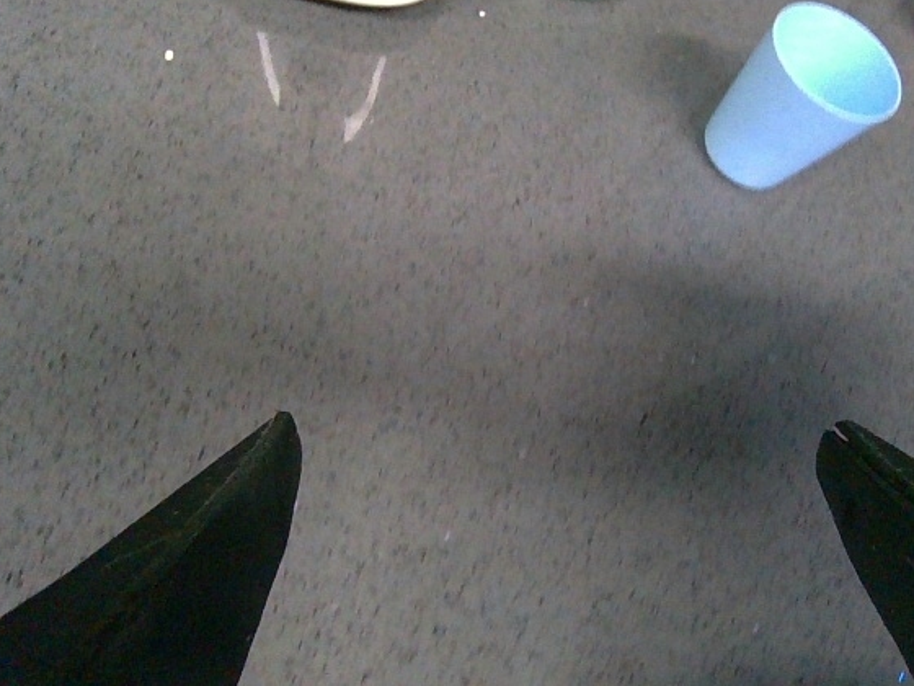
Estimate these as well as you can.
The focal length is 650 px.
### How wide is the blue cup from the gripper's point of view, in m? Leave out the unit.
0.066

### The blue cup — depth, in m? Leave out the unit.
0.367

